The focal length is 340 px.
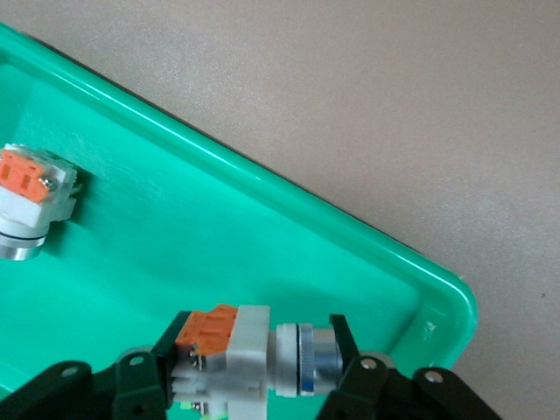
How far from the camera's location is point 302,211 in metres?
0.178

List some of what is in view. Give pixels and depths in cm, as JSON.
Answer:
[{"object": "green tray", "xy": [262, 227], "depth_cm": 20.3}, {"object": "white button", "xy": [249, 353], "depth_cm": 11.7}]

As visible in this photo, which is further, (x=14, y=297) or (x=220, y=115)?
(x=14, y=297)

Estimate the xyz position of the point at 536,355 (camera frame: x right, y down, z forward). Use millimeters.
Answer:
(157, 87, 207)

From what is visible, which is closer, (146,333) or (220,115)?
(220,115)

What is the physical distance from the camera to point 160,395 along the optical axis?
89 millimetres

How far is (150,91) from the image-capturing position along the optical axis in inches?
7.69

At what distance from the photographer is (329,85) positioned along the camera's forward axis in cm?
18.8

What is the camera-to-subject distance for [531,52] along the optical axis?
0.586 feet

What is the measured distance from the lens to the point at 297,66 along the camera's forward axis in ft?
0.616

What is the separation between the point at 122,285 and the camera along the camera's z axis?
0.218 metres

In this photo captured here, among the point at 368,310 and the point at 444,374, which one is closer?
the point at 444,374

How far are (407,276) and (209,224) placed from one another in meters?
0.119

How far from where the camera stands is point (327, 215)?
175mm

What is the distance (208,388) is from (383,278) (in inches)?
4.84

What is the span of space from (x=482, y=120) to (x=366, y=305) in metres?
0.125

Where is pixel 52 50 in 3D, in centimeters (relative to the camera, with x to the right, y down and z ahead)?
(-13.4, -9.5, 19.6)

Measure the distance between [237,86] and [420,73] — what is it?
0.101m
